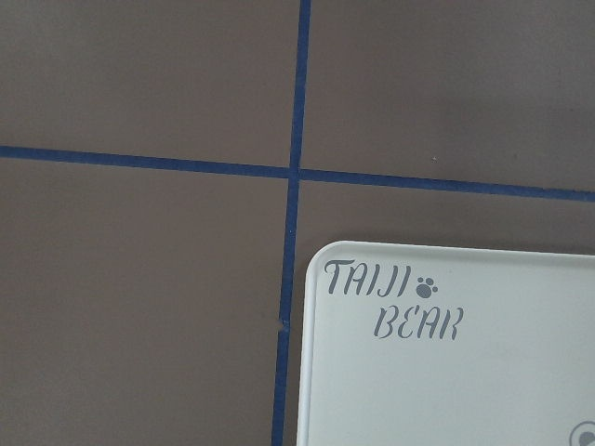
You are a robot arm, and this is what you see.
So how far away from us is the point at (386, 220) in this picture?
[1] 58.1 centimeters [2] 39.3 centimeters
2
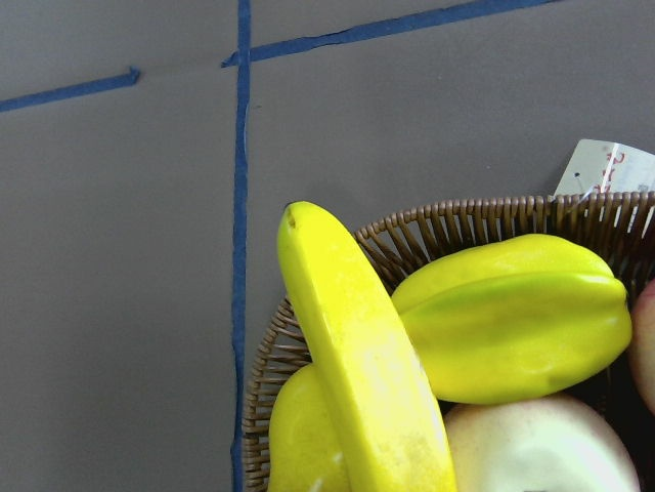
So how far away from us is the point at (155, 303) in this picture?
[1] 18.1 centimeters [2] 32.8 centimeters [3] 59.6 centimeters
2
